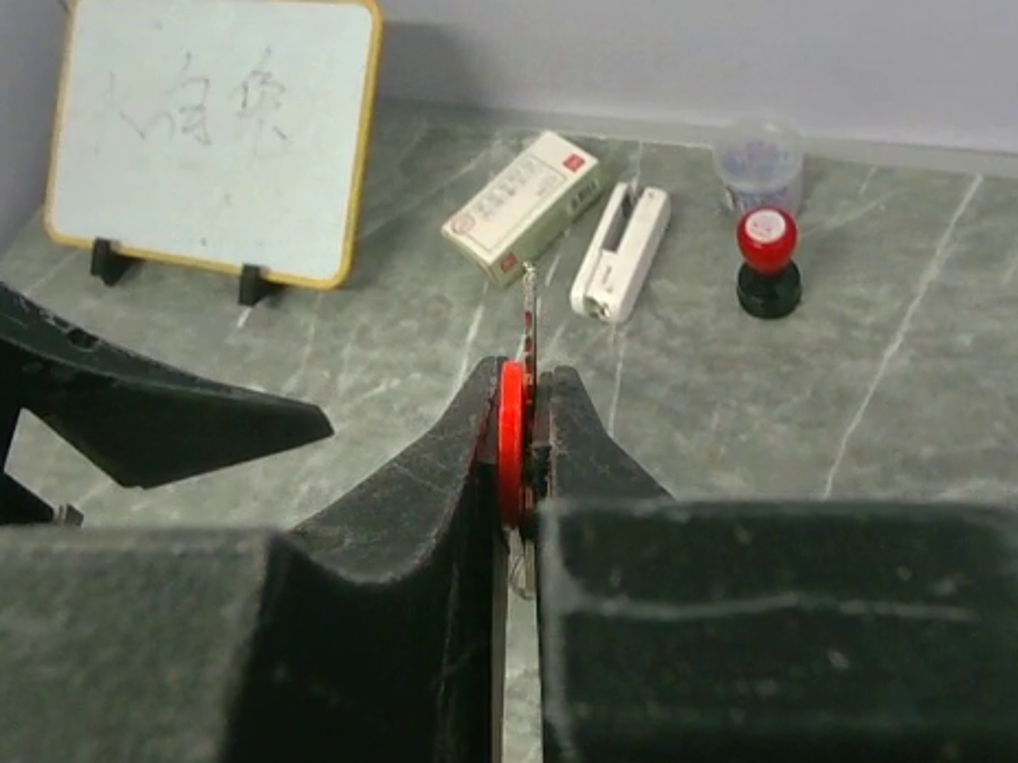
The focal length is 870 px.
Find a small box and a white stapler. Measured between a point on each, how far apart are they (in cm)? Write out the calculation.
Small box: pixel (524, 201), depth ≈ 61.3 cm
White stapler: pixel (621, 253), depth ≈ 57.9 cm
Gap across the image ≈ 7.6 cm
Depth gap = 61.3 - 57.9 = 3.4 cm
Total distance = sqrt(gap across the image^2 + depth gap^2) = sqrt(7.6^2 + 3.4^2) = 8.3 cm
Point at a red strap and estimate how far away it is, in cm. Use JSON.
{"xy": [513, 414], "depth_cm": 11.2}
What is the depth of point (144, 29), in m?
0.683
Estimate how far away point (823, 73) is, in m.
0.609
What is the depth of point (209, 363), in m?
0.636
